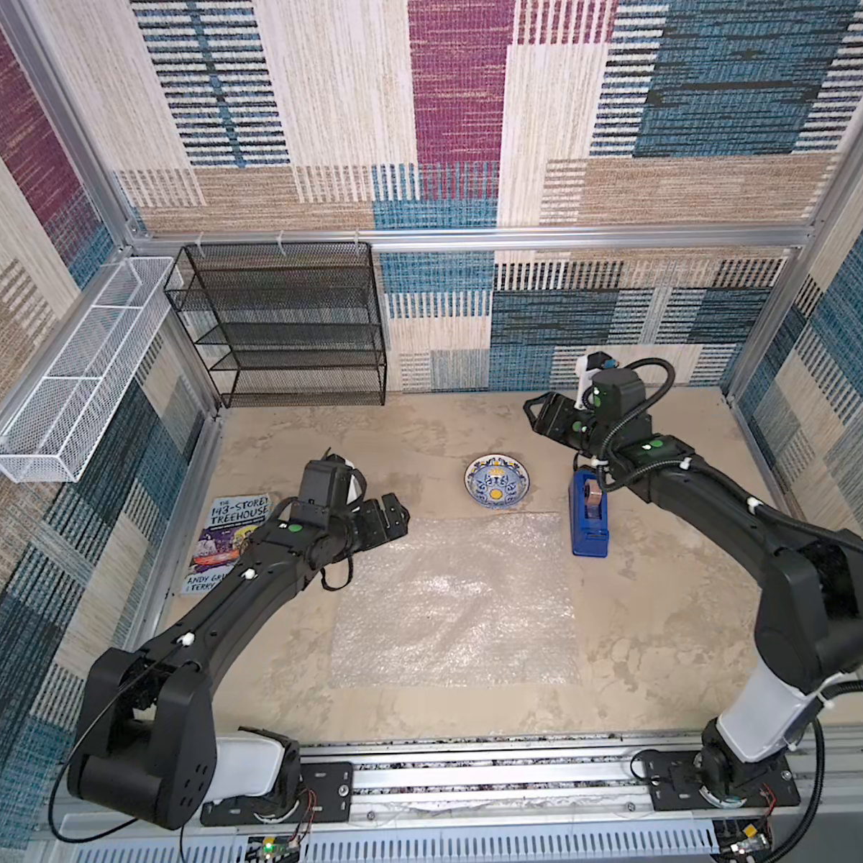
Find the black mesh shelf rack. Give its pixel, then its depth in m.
(280, 324), 1.134 m
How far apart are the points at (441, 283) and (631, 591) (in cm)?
66.5
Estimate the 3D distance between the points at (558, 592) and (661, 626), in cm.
17.4
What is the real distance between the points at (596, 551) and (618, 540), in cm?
5.6
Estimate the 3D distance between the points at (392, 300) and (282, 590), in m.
0.68
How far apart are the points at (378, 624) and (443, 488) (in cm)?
29.2
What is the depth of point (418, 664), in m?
0.86
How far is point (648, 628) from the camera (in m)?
0.90
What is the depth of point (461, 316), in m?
1.12
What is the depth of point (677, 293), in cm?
108.5
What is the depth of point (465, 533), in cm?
100.1
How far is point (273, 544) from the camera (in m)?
0.60
